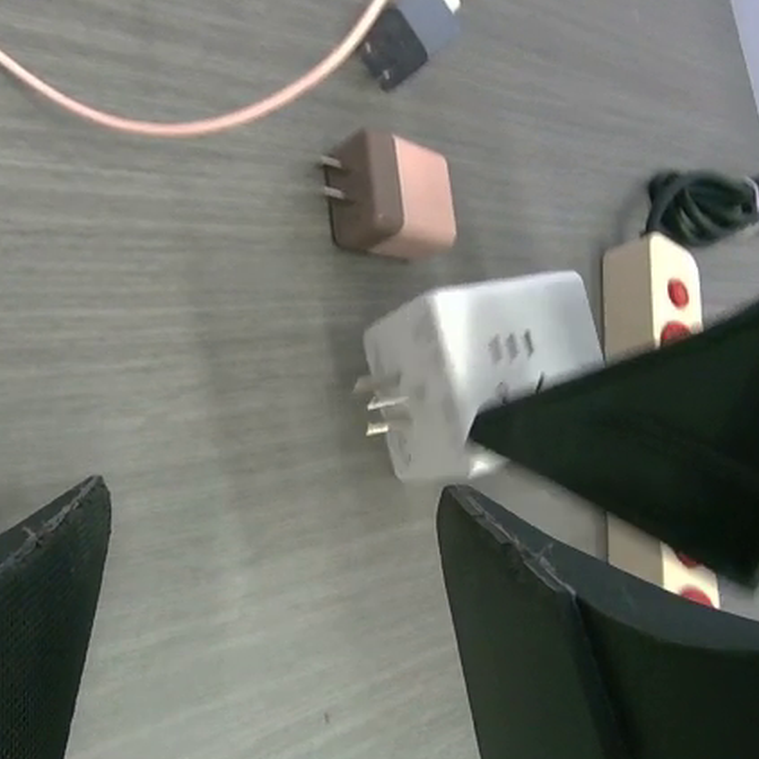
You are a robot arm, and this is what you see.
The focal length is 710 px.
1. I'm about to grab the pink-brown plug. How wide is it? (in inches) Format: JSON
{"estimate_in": 1.9}
